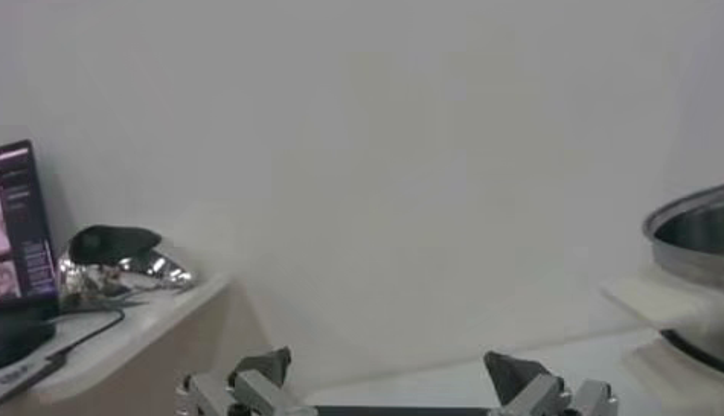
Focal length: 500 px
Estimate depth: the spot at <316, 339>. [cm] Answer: Its depth is about 72.7 cm.
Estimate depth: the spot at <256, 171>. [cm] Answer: Its depth is about 71.4 cm.
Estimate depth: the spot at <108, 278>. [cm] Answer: Its depth is about 66.4 cm.
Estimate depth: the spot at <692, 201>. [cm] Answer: Its depth is about 42.6 cm.
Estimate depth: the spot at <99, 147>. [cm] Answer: Its depth is about 73.8 cm.
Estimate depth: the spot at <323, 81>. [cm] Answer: Its depth is about 69.1 cm.
